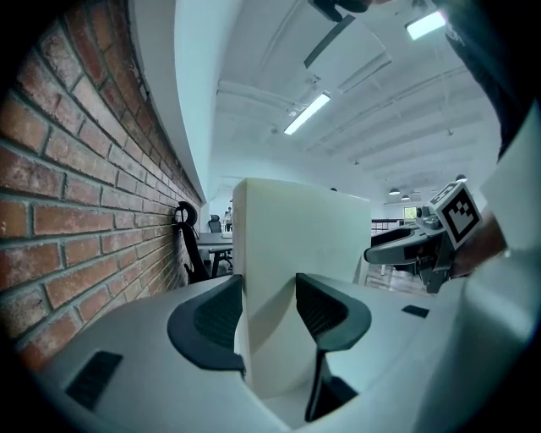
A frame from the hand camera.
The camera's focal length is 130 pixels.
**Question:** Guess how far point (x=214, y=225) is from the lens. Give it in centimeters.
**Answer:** About 281.9 cm

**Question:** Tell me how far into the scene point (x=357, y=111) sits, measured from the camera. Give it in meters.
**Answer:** About 2.058 m

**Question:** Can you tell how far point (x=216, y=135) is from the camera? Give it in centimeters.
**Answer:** About 274.2 cm

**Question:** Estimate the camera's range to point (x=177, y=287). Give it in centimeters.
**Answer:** About 75.8 cm

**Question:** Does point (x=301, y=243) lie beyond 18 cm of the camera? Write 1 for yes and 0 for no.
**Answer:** 0

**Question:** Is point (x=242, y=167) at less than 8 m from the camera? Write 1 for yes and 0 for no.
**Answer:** 1

